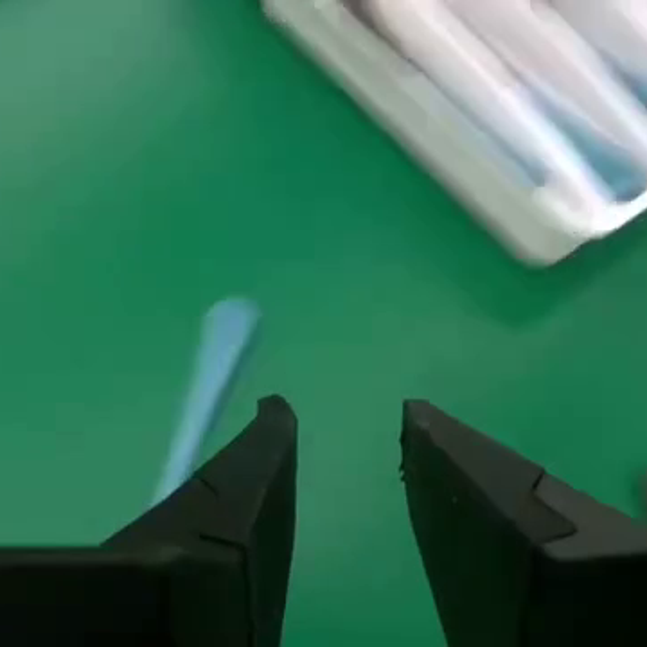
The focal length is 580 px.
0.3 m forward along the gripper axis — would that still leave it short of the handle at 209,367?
no
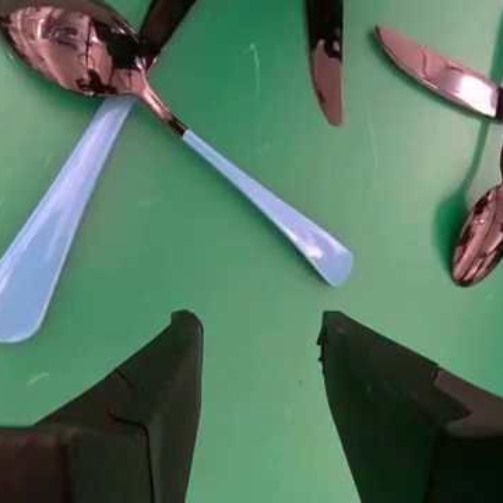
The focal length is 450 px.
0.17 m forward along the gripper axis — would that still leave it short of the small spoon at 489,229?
no
